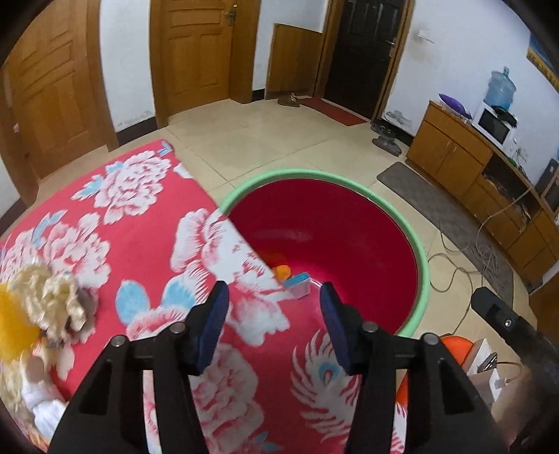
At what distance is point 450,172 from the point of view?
3.837 feet

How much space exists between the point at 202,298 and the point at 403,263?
0.742ft

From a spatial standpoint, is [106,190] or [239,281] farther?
[106,190]

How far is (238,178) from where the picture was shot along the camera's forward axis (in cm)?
109.9

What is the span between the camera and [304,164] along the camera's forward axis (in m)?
1.25

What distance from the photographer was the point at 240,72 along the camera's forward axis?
1.66 m

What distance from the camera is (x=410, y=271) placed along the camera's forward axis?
0.692 ft

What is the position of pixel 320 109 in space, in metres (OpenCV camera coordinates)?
(0.456, -1.294, 1.989)

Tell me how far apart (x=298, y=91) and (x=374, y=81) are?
0.92m

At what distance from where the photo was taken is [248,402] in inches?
4.13

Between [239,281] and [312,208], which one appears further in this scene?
[312,208]

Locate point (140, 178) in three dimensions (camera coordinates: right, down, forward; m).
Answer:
(-0.172, -0.066, 0.224)

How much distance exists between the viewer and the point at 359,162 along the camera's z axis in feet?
4.47

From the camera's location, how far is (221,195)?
3.304 ft

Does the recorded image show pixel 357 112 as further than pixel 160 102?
Yes

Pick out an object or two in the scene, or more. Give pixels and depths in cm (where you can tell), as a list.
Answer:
- red floral cloth [122,227]: 17.8 cm
- yellow scrap [12,321]
- red bucket [349,244]: 33.1 cm

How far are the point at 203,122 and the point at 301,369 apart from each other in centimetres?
182.1

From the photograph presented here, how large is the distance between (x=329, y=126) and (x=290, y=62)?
944 millimetres
